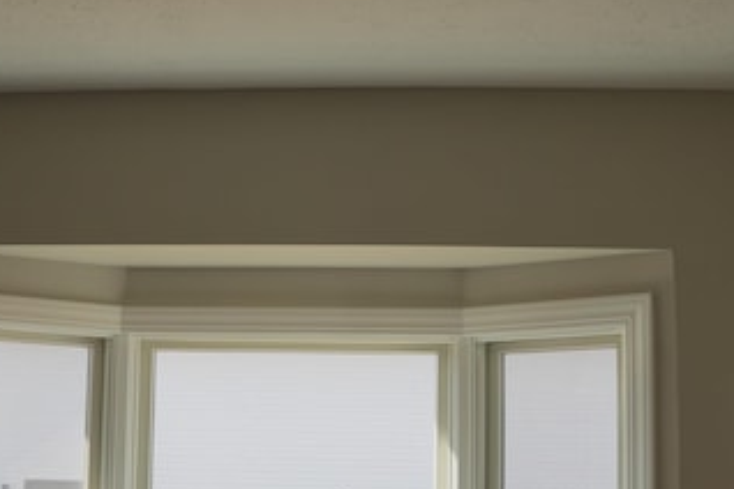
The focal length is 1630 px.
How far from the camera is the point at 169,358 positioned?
5.82 meters

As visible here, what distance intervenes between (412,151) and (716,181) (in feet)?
3.17

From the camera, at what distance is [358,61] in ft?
16.3

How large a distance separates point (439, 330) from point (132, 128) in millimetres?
1269

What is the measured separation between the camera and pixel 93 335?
5729 millimetres

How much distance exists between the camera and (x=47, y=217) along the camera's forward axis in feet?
17.4

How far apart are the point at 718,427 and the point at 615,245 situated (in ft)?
2.14

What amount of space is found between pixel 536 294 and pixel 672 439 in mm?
704

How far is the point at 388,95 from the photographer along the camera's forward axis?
5298 mm

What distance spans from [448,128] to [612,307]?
782 millimetres

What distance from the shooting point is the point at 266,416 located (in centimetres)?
577

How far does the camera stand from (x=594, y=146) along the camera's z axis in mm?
5247

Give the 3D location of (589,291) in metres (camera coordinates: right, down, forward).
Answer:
(0.73, 0.16, 5.36)

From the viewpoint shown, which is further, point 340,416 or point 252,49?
point 340,416

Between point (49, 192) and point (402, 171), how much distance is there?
116 centimetres

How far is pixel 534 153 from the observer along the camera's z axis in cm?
525

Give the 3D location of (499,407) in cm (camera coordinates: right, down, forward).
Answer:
(46, 57, 569)

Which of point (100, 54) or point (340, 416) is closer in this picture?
point (100, 54)

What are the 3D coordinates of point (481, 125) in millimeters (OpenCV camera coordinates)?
(364, -379, 5263)

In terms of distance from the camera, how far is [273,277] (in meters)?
5.74
